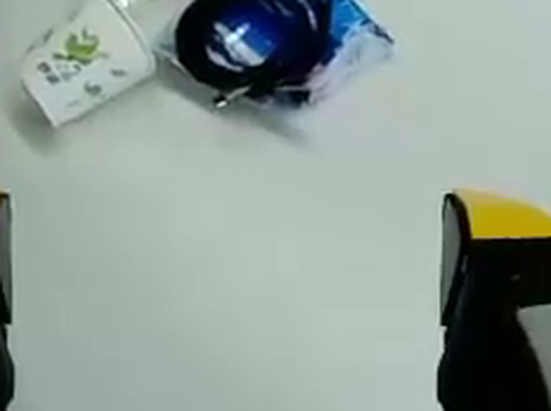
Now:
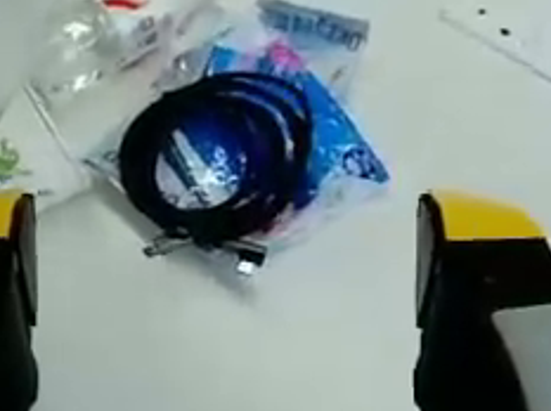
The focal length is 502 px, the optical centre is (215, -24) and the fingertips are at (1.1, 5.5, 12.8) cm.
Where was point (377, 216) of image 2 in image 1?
[388, 72]
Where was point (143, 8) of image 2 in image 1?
out of view
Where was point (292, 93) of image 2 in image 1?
out of view
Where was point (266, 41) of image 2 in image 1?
out of view
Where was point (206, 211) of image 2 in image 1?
[257, 68]
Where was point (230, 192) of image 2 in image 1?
[273, 53]
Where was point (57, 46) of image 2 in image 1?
out of view
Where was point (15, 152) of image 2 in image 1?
[95, 38]
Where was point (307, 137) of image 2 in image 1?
[327, 12]
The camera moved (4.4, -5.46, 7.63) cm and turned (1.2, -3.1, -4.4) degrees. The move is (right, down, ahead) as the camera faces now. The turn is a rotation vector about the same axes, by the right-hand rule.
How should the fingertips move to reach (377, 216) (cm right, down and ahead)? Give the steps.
In image 1: (388, 72)
Lens distortion: too large to triangulate
Depth ≈ 26.2 cm
Right of the camera ≈ 9.6 cm
Down from the camera ≈ 14.3 cm
Offset = (right, down, depth) - fingertips = (9.6, 14.3, 26.2) - (1.1, 5.5, 12.8) = (8.5, 8.8, 13.4) cm
Between the fingers? no
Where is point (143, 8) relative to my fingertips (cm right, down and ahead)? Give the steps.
In image 1: out of view, so can't triangulate
Depth ≈ 36.8 cm
Right of the camera = (x - centre x) * depth / focal length = (143 - 215) * 36.8 / 502 = -5.3 cm
Down from the camera = (y - centre y) * depth / focal length = (8 - (-24)) * 36.8 / 502 = 2.3 cm
Offset = (right, down, depth) - fingertips = (-5.3, 2.3, 36.8) - (1.1, 5.5, 12.8) = (-6.4, -3.2, 24.0) cm
Between the fingers? no
